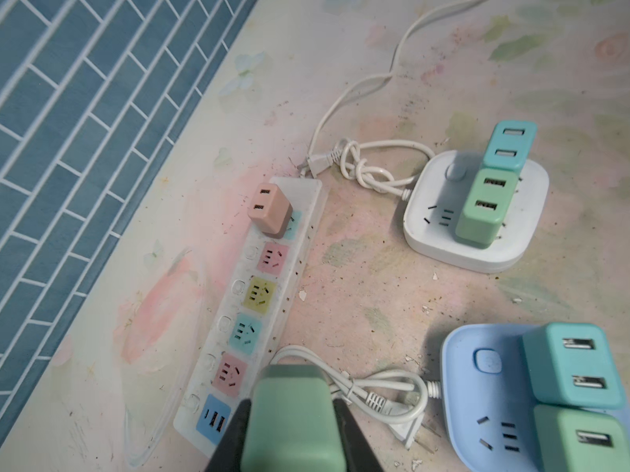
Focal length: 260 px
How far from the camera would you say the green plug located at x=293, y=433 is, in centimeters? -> Approx. 6.5 centimeters
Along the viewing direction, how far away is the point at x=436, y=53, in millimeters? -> Approx. 385 millimeters
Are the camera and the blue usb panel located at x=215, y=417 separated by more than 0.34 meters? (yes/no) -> No
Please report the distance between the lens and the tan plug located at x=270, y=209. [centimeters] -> Approx. 28.1 centimeters
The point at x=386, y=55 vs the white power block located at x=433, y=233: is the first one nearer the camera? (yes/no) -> No
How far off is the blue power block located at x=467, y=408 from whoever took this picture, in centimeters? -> Approx. 19.8 centimeters
